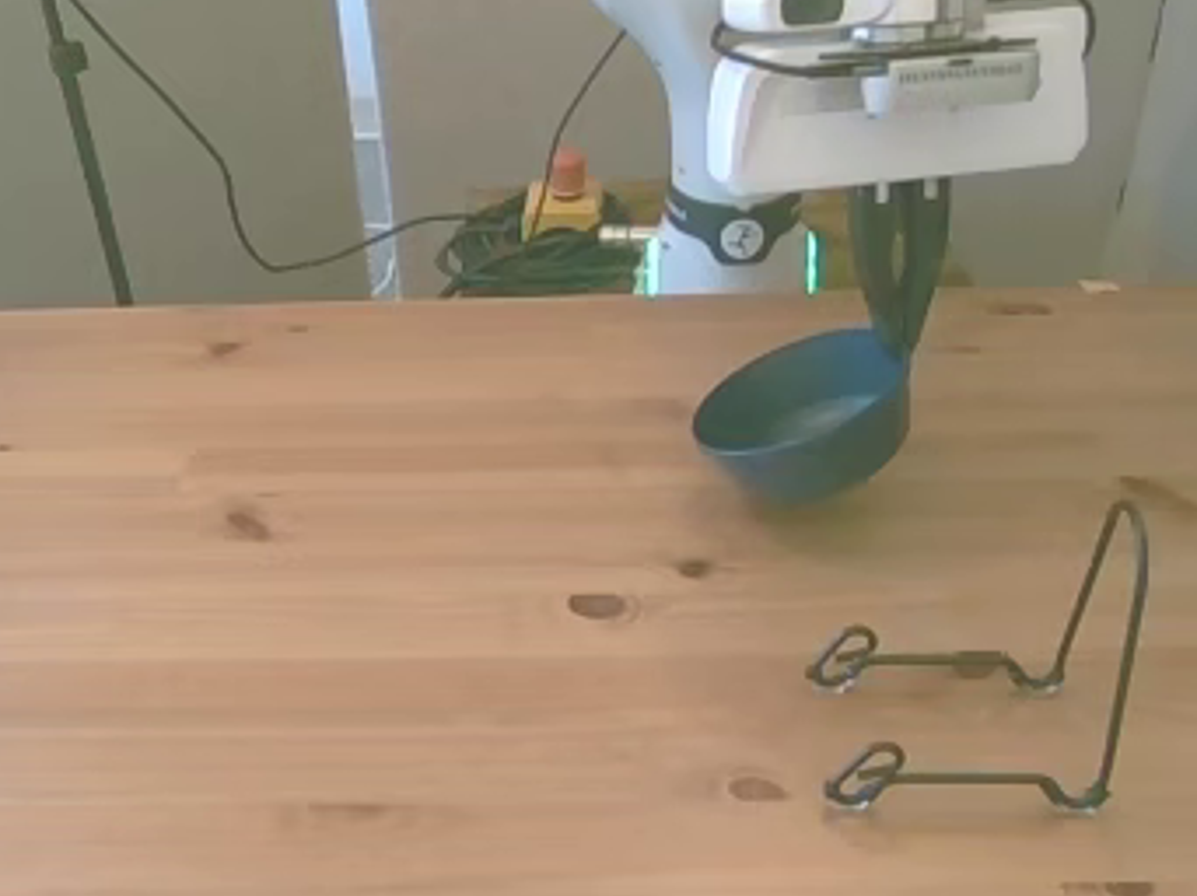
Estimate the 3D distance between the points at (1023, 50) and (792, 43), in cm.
12.6
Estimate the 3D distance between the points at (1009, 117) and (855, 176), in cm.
8.6
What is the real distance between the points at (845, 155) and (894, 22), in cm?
6.9
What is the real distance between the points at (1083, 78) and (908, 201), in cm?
10.6
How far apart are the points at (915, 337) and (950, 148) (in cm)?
10.1
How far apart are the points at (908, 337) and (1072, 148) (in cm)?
12.7
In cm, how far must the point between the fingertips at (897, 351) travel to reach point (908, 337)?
1.5
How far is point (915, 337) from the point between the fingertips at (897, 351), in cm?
1.6
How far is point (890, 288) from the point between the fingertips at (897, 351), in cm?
4.1
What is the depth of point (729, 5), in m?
0.70
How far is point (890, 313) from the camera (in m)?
0.73
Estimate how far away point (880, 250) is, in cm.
72.3
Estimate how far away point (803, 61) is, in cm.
67.4
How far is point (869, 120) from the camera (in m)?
0.69
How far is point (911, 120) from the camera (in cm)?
69.9
